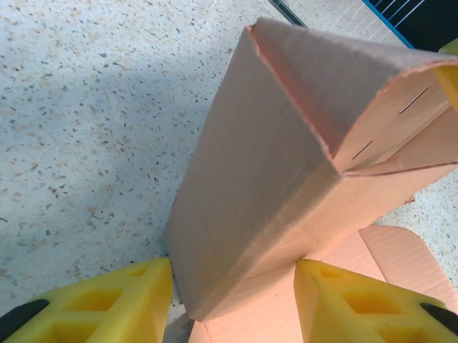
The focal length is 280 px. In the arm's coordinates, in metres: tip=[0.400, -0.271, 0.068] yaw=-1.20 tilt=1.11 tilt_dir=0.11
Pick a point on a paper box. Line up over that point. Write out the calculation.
Paper box: pixel (325, 123)
Going straight down, the gripper lands at: (232, 273)
Gap right in the image: about -0.009 m (measured parallel to the ground, though from here the point appears right of the landing spot)
Gap up in the image: about 0.015 m
Image right, in the arm's axes = (cos(yaw), sin(yaw)) = (cos(-1.20), sin(-1.20)) = (0.362, -0.932)
Image up, in the arm's axes = (-sin(yaw), cos(yaw)) = (0.932, 0.362)
Move = gap right * image right + gap up * image up = -0.009 * (0.362, -0.932) + 0.015 * (0.932, 0.362) = (0.011, 0.014) m
New position = tip + move = (0.400, -0.271) + (0.011, 0.014) = (0.411, -0.257) m
Length of the move = sqrt(0.011^2 + 0.014^2) = 0.018 m
Lined up before moving (within 0.02 m)? 0.018 < 0.02, so yes
